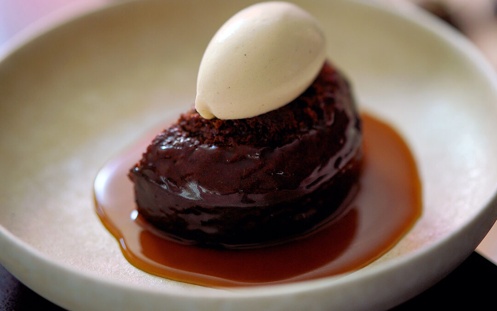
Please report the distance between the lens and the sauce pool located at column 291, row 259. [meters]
approximately 0.237m
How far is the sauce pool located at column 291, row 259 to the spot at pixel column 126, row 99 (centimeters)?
approximately 11.5cm
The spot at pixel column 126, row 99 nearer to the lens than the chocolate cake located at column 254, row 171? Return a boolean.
false
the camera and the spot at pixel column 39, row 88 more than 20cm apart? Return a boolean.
true
